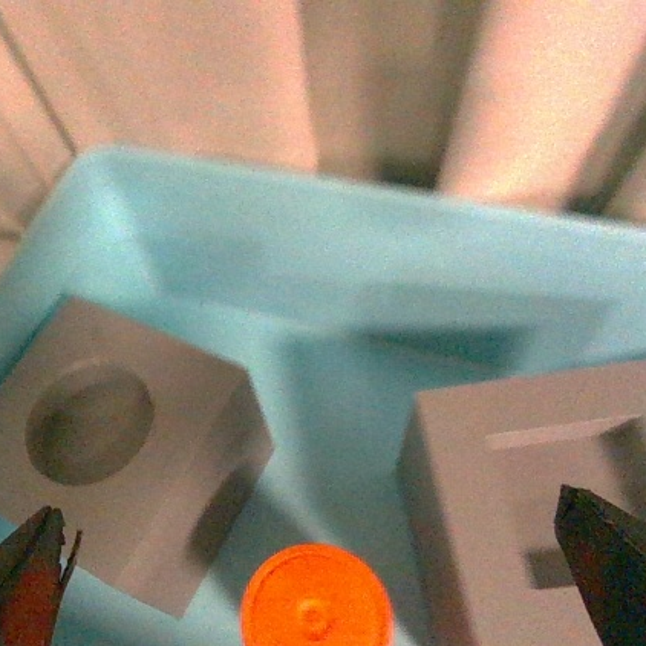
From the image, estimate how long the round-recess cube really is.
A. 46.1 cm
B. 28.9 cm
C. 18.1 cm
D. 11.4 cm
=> D. 11.4 cm
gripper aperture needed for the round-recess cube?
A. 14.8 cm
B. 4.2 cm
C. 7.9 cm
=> C. 7.9 cm
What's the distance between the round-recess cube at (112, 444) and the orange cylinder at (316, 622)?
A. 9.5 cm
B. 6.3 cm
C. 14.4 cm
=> A. 9.5 cm
